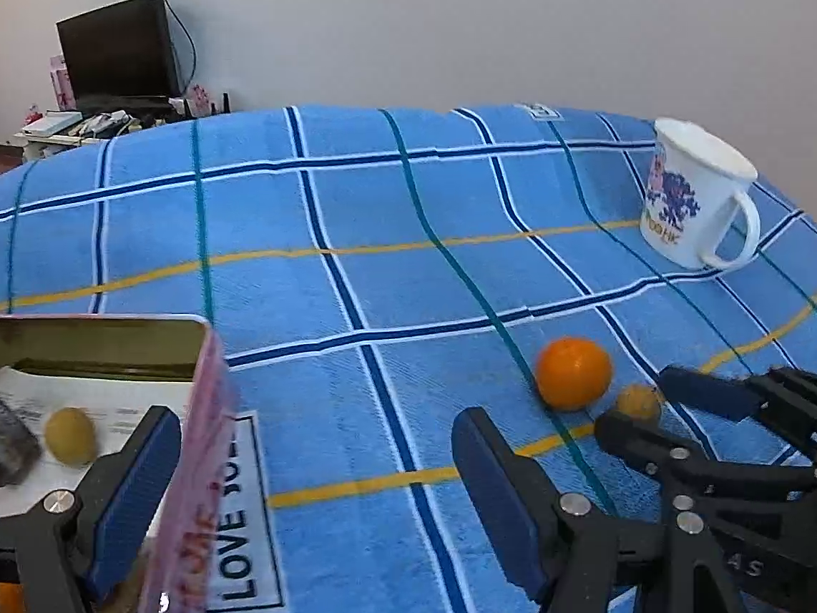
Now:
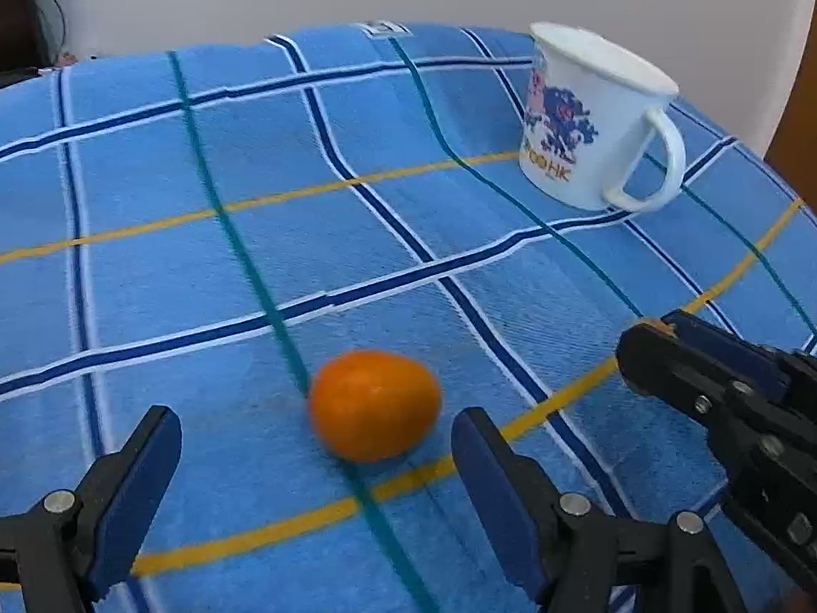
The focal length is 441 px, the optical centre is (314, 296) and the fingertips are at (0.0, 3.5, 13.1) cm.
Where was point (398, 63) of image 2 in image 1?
[555, 142]
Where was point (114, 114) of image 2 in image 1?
[346, 155]
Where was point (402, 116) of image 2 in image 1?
[559, 186]
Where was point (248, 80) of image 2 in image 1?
[450, 144]
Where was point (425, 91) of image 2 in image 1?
[574, 167]
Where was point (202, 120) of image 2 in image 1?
[415, 171]
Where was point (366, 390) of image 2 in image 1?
[576, 358]
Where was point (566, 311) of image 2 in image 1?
[678, 335]
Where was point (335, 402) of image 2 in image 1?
[556, 366]
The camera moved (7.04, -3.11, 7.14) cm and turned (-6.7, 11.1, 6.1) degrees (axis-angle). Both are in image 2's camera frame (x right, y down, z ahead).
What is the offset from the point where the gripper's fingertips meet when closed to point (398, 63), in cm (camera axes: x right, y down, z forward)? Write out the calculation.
Same point in image 1: (555, 142)
Lens distortion: too large to triangulate
Estimated depth: about 26.6 cm
Right of the camera: about 5.8 cm
Down from the camera: about -15.9 cm
Offset = (right, down, depth) - fingertips = (5.8, -15.9, 26.6) - (0.0, 3.5, 13.1) = (5.8, -19.4, 13.5) cm
Would closing now pinch that exact spot? no
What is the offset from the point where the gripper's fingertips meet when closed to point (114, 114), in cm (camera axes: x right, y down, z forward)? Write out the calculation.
Same point in image 1: (346, 155)
Lens distortion: too large to triangulate
Estimated depth: about 22.9 cm
Right of the camera: about -12.0 cm
Down from the camera: about -10.9 cm
Offset = (right, down, depth) - fingertips = (-12.0, -10.9, 22.9) - (0.0, 3.5, 13.1) = (-12.0, -14.4, 9.8) cm
Would closing now pinch that exact spot? no
